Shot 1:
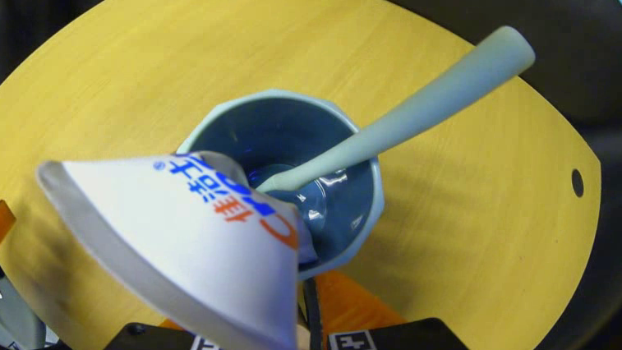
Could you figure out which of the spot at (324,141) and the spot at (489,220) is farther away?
The spot at (489,220).

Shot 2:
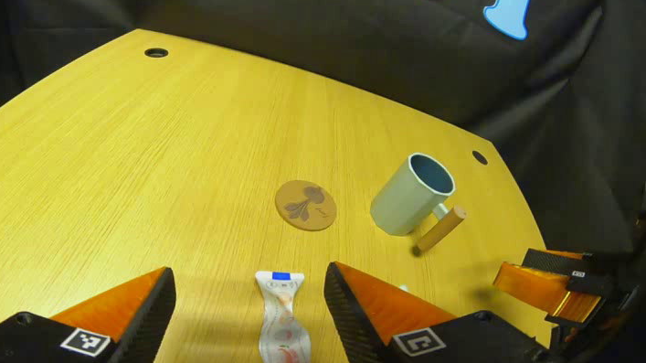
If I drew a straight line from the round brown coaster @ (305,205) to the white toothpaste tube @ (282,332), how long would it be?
183 mm.

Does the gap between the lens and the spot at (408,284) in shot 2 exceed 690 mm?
No.

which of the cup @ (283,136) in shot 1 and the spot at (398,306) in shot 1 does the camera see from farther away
The spot at (398,306) in shot 1.

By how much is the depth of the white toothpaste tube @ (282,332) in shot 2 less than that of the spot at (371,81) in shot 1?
56 mm.

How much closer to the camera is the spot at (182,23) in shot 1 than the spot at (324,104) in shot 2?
290 mm.

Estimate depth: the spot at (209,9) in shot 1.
311 mm.

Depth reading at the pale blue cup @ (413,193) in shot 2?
332 mm.

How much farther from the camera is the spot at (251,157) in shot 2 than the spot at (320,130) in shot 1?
285 mm.

